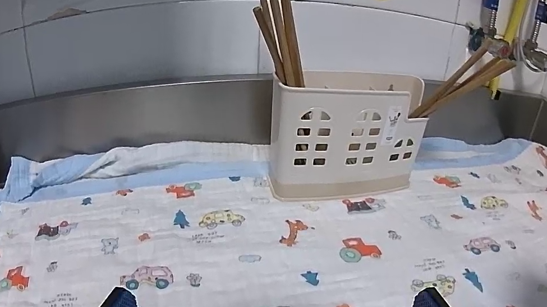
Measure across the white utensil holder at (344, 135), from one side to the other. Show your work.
Actual size ≈ 15.6 cm
Opposite edges: (348, 72), (348, 197)
Size in the image = 197 - 72 = 125 px
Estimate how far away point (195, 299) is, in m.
0.292
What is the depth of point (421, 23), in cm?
46.8
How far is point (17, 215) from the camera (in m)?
0.355
